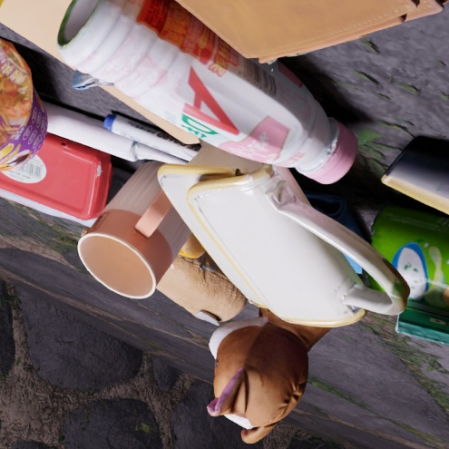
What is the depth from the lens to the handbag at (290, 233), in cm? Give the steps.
Edges: (202, 145), (395, 316)
Physical span across the view ≈ 18.5 cm
Span in the image = sqrt((395 - 202)^2 + (316 - 145)^2) = 258 px
Focal length ≈ 830 px
Distance = focal length * physical span / span in the image = 830 * 18.5 / 258 = 59.5 cm
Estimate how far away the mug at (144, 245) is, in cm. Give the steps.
Edges: (161, 164), (82, 263)
Physical span across the view ≈ 11.7 cm
Span in the image = sqrt((161 - 82)^2 + (263 - 164)^2) = 127 px
Distance = focal length * physical span / span in the image = 830 * 11.7 / 127 = 76.5 cm
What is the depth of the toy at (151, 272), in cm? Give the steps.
Edges: (77, 246), (246, 298)
Physical span across the view ≈ 21.7 cm
Span in the image = sqrt((246 - 77)^2 + (298 - 246)^2) = 177 px
Distance = focal length * physical span / span in the image = 830 * 21.7 / 177 = 101.8 cm
